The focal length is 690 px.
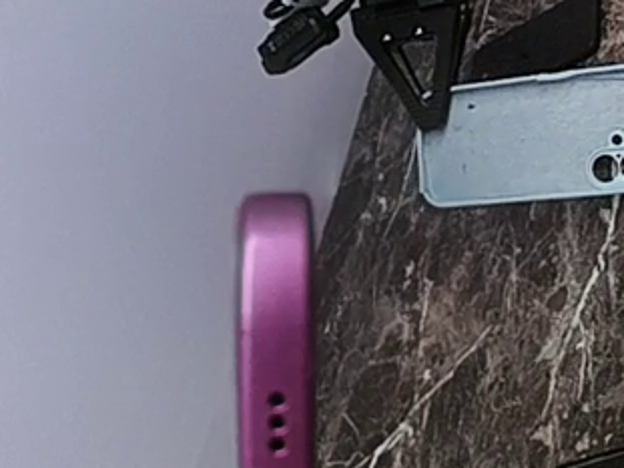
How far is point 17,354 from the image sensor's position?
577 mm

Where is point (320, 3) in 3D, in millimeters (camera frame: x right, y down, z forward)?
(6, -150, 431)

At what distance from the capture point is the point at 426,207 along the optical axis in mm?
579

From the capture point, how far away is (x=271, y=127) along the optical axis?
2.531ft

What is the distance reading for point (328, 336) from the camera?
0.625 m

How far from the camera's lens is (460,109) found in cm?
42.7

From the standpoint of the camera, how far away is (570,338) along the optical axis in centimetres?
38.2

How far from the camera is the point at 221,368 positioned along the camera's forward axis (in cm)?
67.6

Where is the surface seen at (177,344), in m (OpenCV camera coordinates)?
(-0.130, 0.109, 0.659)

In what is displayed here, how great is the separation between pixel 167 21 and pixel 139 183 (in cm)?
19.6

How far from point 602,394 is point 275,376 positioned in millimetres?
330

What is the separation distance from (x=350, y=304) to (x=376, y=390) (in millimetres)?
112

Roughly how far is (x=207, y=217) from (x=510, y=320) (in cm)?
36.8

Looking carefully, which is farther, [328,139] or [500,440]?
[328,139]

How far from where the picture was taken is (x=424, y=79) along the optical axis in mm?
420

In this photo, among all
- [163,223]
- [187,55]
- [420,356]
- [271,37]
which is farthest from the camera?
[187,55]

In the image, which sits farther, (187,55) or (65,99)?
(187,55)

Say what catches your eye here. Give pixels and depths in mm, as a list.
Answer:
- magenta case [277, 360]: 63 mm
